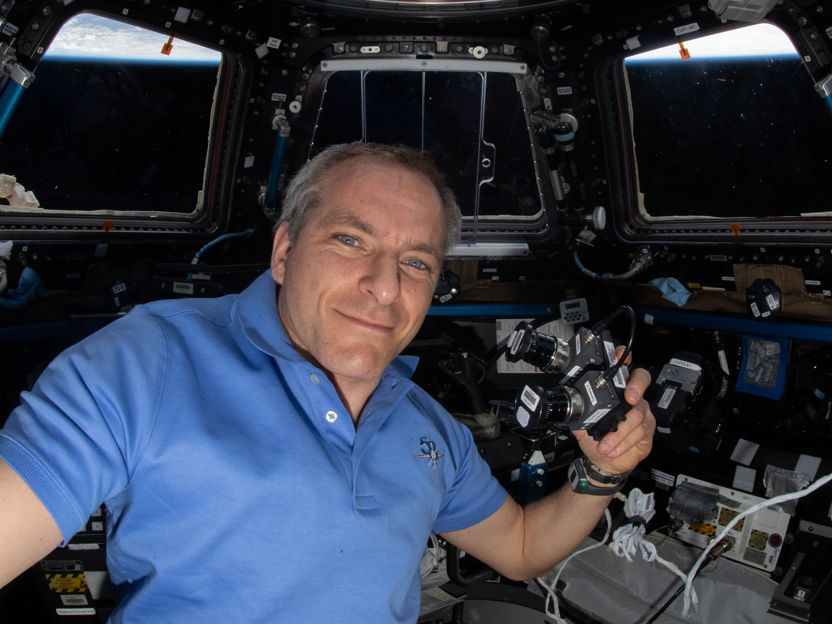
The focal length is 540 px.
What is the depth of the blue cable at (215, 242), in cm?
133.5
